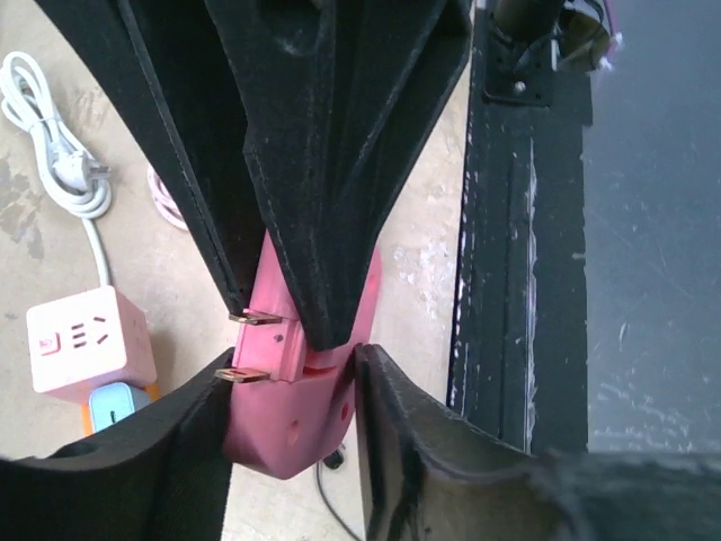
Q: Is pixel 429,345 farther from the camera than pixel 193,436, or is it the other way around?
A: pixel 429,345
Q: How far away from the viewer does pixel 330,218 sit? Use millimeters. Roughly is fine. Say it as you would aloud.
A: ninety-five millimetres
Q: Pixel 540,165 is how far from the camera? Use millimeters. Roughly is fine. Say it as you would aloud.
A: four hundred seventy-nine millimetres
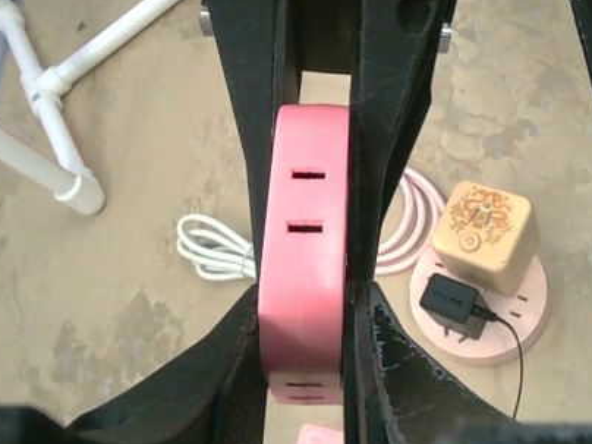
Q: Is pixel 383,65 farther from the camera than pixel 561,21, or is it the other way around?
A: pixel 561,21
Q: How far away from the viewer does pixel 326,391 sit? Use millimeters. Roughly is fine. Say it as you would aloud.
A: one hundred thirty-four millimetres
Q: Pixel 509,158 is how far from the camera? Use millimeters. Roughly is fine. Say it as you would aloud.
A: five hundred fourteen millimetres
